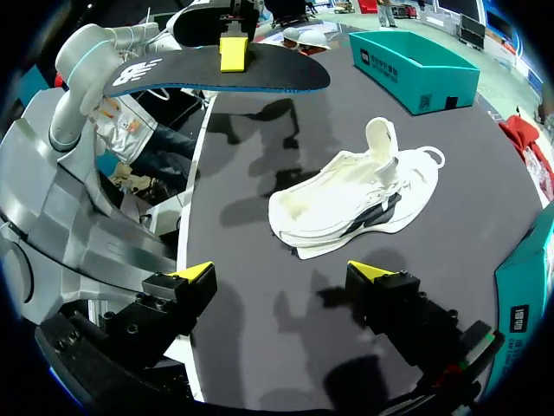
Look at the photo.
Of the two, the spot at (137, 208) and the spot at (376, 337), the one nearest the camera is the spot at (376, 337).
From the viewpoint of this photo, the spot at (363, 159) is 21.7 cm away.
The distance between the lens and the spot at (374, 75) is 42.8 cm.
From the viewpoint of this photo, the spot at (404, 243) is 23.5 cm away.
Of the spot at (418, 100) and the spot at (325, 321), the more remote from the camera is the spot at (418, 100).
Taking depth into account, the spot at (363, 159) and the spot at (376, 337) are 25.8 cm apart.
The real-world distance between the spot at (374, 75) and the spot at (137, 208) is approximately 133.4 cm.
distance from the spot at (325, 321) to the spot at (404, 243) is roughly 17.1 cm
